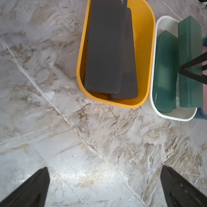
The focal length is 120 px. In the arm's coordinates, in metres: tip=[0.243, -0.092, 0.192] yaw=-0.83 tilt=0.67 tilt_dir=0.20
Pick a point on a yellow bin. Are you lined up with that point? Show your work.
Yellow bin: at (147, 53)
Going straight down, the gripper lands at: (75, 138)
Error right in the picture ≈ 0.157 m
Error up in the picture ≈ 0.187 m
Picture right, in the arm's axes = (cos(yaw), sin(yaw)) = (cos(-0.83), sin(-0.83)) = (0.675, -0.738)
Picture up, in the arm's axes = (-sin(yaw), cos(yaw)) = (0.738, 0.675)
Move = error right * picture right + error up * picture up = 0.157 * (0.675, -0.738) + 0.187 * (0.738, 0.675) = (0.244, 0.010) m
New position = tip + move = (0.243, -0.092) + (0.244, 0.010) = (0.487, -0.082) m
Length of the move = sqrt(0.244^2 + 0.010^2) = 0.244 m
Lined up (within 0.02 m)? 0.244 >= 0.02, so no
